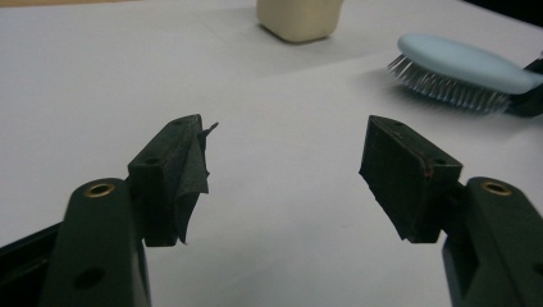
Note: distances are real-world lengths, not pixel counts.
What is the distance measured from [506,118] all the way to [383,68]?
125 mm

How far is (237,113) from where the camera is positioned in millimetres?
219

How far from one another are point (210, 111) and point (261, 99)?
0.152ft

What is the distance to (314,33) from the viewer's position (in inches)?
12.46

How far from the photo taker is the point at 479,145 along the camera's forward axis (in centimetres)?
22.6

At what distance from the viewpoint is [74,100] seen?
0.208 m

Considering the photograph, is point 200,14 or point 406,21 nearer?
point 200,14

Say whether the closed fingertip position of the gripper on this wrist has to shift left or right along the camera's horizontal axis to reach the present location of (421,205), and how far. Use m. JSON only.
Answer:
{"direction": "right", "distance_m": 0.038}

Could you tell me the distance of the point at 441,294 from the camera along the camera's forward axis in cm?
13.5

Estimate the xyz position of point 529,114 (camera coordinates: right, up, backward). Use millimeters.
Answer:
(241, 37, -258)

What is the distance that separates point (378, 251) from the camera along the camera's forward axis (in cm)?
14.8

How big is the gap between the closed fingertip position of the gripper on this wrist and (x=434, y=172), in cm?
5.2

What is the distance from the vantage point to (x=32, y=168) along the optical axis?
160 millimetres

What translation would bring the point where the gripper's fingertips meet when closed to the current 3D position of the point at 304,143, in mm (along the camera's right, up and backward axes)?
(19, 3, -95)

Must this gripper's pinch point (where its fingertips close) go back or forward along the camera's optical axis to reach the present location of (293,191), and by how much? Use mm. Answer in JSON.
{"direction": "forward", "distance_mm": 63}

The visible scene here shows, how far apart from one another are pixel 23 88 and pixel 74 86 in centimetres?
3.4

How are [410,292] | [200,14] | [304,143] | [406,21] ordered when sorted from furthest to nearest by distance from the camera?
1. [406,21]
2. [200,14]
3. [304,143]
4. [410,292]

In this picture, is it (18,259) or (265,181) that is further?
(265,181)

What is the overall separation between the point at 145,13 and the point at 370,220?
350 mm

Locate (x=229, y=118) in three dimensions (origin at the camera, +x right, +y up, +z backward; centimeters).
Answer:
(-3.2, 2.7, -21.3)

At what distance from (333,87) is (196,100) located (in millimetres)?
128

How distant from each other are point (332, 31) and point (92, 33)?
264 mm

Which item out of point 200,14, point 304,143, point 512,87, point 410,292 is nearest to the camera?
point 410,292

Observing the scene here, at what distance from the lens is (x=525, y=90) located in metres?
0.235

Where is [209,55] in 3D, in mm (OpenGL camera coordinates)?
(-63, 100, -281)

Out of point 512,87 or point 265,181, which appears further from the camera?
point 512,87

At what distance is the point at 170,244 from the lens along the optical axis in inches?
3.22
